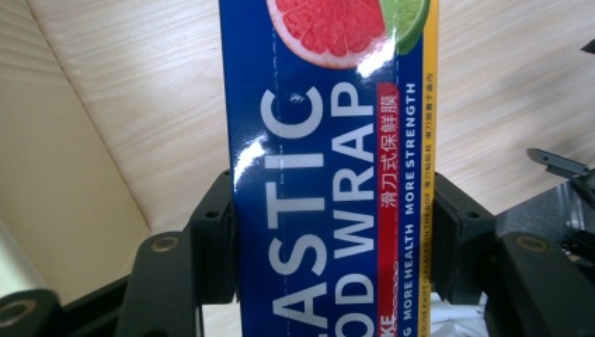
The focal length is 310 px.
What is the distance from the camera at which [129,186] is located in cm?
25.6

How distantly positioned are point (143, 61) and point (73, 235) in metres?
0.144

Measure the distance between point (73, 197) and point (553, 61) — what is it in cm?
43.8

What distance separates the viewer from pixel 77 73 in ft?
0.753

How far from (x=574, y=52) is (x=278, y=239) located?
1.323ft

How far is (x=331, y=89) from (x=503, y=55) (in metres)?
0.312

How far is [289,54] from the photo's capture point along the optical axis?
0.244ft

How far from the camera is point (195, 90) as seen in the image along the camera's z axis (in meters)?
0.250

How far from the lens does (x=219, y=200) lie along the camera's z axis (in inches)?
3.18

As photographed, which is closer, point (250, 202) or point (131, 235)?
point (250, 202)

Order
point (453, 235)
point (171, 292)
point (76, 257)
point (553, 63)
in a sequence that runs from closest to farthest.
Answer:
point (171, 292) < point (453, 235) < point (76, 257) < point (553, 63)

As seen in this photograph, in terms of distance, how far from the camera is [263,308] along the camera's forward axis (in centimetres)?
8.3

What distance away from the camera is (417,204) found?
8.1 centimetres

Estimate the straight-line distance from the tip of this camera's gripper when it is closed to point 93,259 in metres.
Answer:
0.137

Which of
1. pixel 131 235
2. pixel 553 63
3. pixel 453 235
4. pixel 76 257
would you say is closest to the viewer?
pixel 453 235

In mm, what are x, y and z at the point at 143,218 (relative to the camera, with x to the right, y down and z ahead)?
(-135, 43, 265)

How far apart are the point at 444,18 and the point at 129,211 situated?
1.051 ft

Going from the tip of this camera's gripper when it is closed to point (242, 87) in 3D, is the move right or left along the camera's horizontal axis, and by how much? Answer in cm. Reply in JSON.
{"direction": "left", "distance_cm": 2.3}

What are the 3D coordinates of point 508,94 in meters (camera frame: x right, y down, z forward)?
(0.219, -0.077, 0.314)

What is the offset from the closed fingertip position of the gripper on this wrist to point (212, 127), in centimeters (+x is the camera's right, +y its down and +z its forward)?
(-8.2, -4.3, 14.6)

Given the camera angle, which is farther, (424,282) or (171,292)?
(424,282)

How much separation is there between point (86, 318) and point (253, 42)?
0.070m

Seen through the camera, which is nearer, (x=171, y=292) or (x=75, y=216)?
(x=171, y=292)

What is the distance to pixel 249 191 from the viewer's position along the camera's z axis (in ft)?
0.259

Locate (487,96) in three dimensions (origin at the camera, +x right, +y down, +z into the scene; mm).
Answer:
(194, -74, 309)

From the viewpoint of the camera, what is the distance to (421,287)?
8.4cm

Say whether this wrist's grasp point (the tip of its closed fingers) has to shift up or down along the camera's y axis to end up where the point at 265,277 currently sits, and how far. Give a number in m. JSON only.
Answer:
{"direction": "down", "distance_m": 0.022}
